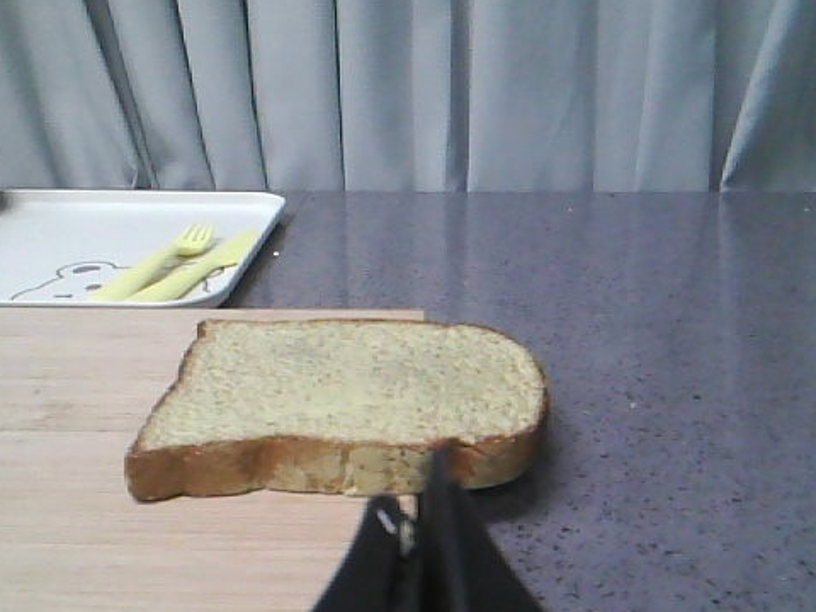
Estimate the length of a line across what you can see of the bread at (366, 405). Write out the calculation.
True span ~ 14.0 cm
Edges: (154, 410), (546, 401)
Span in the image = sqrt((546 - 154)**2 + (410 - 401)**2) = 392 px
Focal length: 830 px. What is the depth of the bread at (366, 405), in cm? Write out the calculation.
Depth = focal length * true span / span in the image = 830 * 14.0 / 392 = 29.6 cm
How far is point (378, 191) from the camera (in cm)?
76.9
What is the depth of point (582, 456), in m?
0.331
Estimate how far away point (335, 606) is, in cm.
8.4
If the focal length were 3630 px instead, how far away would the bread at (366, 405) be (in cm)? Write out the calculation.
Depth = focal length * true span / span in the image = 3630 * 14.0 / 392 = 129.6 cm
